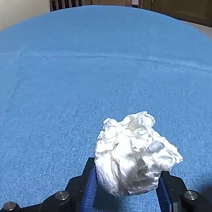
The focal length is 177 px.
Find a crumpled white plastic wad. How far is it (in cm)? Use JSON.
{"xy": [134, 154], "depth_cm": 10.1}
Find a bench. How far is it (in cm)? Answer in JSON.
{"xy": [95, 63], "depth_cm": 33.6}
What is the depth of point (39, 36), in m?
0.440
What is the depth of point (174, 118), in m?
0.248
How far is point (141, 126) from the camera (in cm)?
11.2
